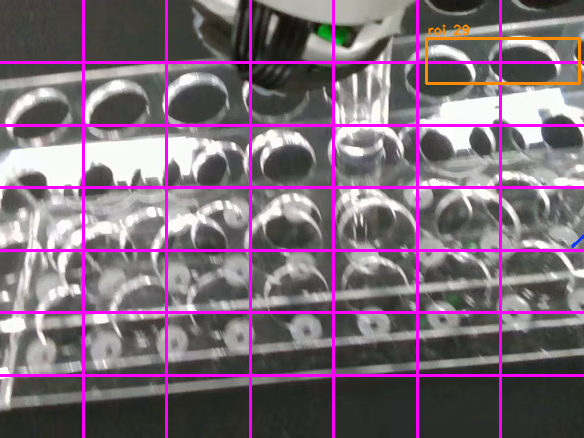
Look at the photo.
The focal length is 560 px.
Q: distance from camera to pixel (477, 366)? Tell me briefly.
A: I'd estimate 19.0 cm.
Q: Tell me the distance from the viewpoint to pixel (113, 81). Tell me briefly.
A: That's 17.0 cm.
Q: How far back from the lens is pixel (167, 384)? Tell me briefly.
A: Somewhere near 19.6 cm.
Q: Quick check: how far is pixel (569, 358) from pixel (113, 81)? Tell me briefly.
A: Around 17.3 cm.
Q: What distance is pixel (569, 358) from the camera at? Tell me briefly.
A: That's 18.9 cm.
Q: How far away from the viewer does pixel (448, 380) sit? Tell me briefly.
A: It's about 18.9 cm away.
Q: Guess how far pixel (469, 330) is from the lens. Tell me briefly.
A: Maybe 18.8 cm.
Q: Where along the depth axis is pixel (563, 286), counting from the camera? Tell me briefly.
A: 19.4 cm.
